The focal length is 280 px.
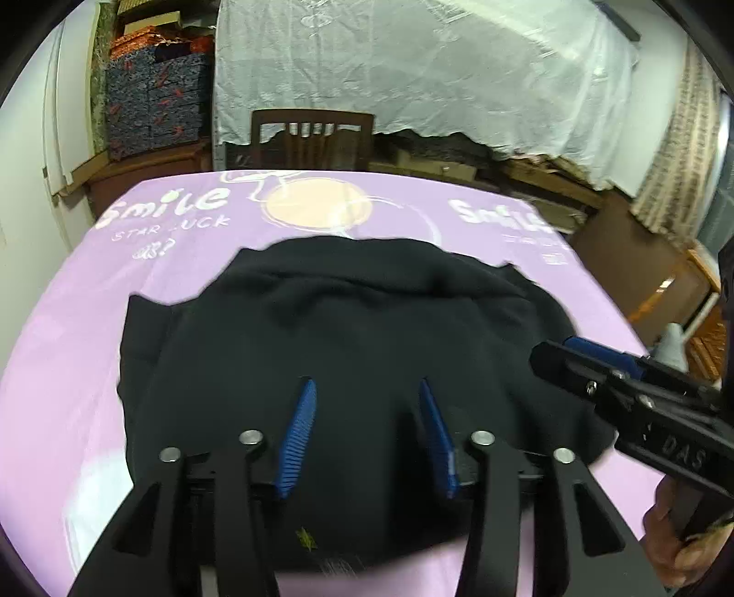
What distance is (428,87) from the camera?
74.6 centimetres

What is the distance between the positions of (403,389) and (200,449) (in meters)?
0.115

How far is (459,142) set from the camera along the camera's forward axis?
0.940m

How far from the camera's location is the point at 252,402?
5.46 inches

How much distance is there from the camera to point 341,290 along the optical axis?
191mm

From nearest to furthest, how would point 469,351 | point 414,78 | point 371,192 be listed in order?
point 469,351
point 371,192
point 414,78

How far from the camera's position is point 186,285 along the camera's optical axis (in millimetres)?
233

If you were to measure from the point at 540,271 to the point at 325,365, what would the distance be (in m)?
0.376

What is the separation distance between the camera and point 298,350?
0.164m

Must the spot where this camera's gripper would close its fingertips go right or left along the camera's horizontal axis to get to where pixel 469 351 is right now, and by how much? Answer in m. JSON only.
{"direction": "right", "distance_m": 0.066}

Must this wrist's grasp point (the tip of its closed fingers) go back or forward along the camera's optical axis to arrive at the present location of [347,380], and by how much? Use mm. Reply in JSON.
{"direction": "forward", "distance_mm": 22}

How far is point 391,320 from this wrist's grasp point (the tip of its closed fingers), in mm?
64

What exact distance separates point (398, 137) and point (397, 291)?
39.85 inches

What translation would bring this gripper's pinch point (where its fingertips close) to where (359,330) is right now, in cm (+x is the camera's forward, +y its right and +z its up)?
(4.3, -0.5, 2.3)

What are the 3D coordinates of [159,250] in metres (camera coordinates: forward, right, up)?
(0.261, -0.246, 0.073)

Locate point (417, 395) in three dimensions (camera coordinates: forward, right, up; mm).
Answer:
(151, 27, -46)

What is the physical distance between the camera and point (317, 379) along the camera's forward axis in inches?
5.98

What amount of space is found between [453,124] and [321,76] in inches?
20.48

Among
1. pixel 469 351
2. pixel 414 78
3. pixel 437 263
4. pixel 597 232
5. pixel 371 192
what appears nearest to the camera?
pixel 469 351

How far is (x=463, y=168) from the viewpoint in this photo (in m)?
1.054

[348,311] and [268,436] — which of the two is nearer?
[268,436]

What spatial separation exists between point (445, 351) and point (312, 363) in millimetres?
82

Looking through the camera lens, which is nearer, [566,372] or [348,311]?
[566,372]

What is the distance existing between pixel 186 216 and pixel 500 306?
0.390m

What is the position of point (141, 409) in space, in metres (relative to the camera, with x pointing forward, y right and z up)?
(0.119, -0.133, -0.057)

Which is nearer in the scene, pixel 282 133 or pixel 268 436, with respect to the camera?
pixel 268 436

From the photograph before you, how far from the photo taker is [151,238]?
27.3 centimetres
